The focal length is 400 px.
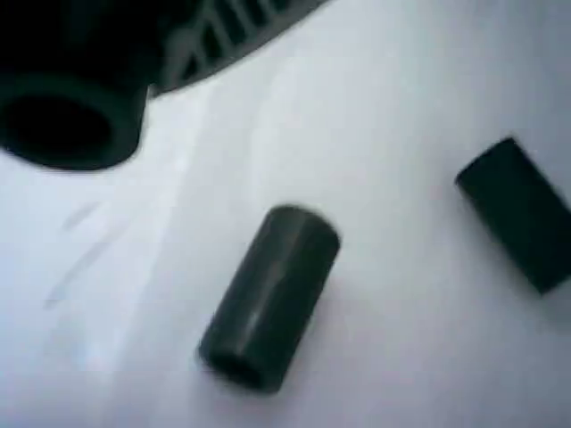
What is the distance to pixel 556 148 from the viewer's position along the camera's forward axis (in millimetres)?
126

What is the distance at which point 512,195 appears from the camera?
9.4 centimetres

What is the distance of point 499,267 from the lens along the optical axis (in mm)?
110

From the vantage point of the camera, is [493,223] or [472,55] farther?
[472,55]

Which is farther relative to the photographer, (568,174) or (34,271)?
(568,174)

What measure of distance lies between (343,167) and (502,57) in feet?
0.23

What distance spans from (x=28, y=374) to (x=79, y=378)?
10mm

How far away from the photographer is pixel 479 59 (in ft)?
0.43

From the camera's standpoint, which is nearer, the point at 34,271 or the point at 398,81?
the point at 34,271

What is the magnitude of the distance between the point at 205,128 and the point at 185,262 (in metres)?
0.04

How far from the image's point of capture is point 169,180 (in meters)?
0.10

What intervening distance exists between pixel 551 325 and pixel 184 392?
96mm

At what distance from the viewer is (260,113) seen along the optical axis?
111 millimetres

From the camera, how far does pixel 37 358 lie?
0.09 meters

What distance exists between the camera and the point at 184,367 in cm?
8.9

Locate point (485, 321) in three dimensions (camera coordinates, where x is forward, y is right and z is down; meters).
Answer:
(0.106, 0.053, 0.029)

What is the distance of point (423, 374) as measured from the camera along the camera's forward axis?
99mm

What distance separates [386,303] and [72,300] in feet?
0.24

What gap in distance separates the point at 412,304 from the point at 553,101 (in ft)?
0.28

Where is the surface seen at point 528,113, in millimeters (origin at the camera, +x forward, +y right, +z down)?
(128, 78, -30)

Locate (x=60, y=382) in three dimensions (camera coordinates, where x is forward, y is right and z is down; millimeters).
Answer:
(84, -45, 36)
